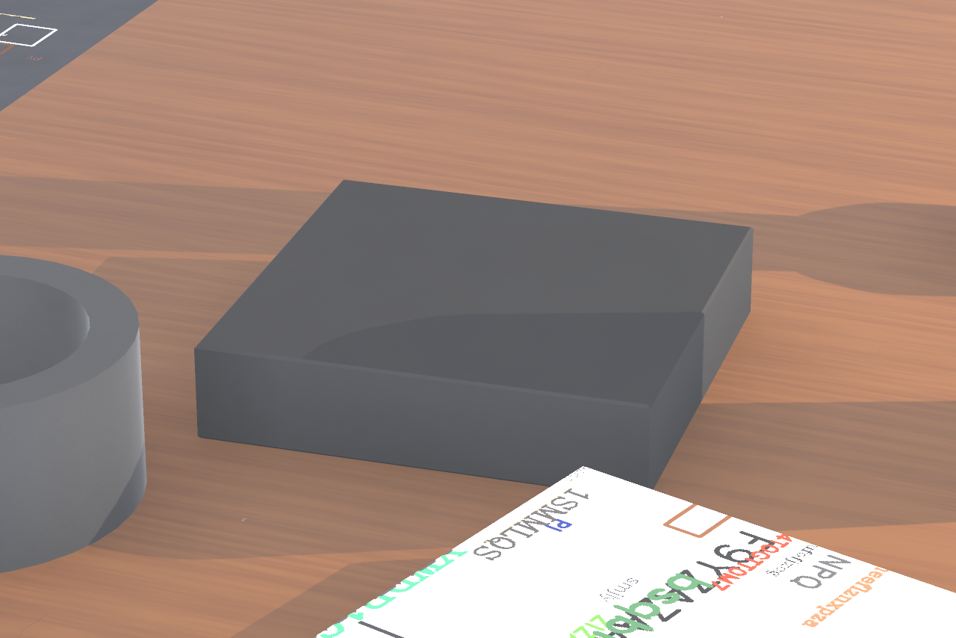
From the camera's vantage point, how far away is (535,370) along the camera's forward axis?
0.924 m

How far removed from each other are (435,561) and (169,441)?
142 mm

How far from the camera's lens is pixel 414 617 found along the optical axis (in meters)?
0.808

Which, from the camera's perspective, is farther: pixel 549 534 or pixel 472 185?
pixel 472 185

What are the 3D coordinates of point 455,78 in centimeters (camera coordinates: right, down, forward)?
(-0.8, -8.8, 121.2)

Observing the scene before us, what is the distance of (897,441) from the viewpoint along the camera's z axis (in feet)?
3.114

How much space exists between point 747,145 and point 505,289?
0.674ft

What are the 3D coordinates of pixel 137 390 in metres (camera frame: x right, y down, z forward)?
(-0.092, 0.019, 0.904)

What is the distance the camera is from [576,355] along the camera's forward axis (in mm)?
932

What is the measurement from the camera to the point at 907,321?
1.022m

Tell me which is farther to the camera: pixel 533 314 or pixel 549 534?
pixel 533 314

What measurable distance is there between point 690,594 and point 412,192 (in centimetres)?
25.6

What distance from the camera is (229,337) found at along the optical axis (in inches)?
37.15

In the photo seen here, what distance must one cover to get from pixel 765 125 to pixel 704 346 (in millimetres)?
220

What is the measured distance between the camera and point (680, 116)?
1177mm

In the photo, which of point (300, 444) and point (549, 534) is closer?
point (549, 534)

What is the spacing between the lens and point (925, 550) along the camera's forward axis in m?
0.891
